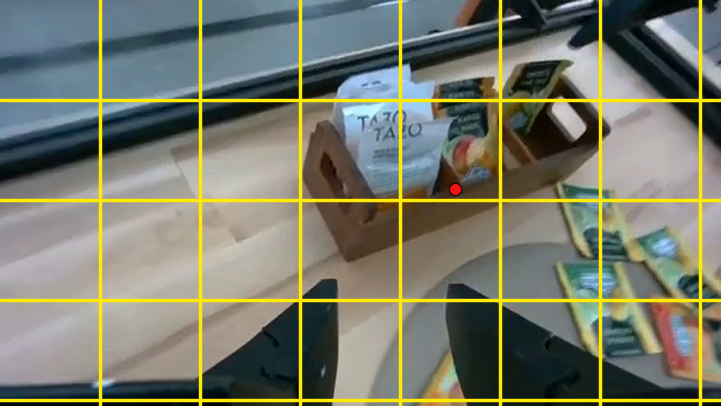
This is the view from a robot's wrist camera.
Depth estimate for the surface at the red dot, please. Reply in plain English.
The surface at the red dot lies at roughly 28.6 centimeters from the camera.
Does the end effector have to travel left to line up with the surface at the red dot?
No
